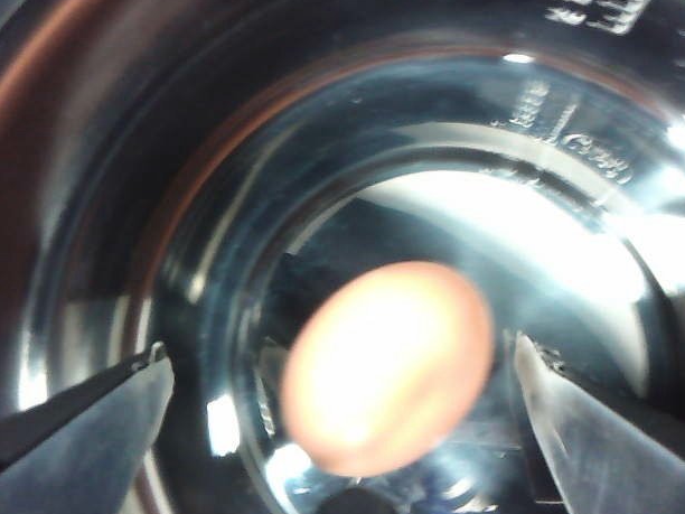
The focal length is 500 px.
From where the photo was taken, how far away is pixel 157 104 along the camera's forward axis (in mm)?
125

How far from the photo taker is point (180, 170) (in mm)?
147

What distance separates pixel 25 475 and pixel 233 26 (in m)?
0.099

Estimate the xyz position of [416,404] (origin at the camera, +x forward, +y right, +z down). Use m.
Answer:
(0.107, 0.016, 0.031)

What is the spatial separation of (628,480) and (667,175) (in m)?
0.090

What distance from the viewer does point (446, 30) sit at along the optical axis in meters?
0.130

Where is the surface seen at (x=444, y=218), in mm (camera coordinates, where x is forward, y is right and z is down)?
(187, 38, -14)

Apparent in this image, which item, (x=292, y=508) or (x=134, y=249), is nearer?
(x=134, y=249)

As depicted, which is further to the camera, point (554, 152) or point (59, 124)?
point (554, 152)

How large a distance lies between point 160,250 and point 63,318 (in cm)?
3.5

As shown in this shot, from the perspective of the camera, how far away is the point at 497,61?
0.452ft

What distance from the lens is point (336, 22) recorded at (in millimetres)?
126

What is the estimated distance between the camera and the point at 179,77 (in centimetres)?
12.4

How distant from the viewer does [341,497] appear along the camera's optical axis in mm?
100

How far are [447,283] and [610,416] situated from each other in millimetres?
40

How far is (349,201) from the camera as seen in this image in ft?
0.624

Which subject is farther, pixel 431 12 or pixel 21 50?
pixel 431 12

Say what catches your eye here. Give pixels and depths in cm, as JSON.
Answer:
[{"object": "egg", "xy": [386, 364], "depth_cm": 10.6}]
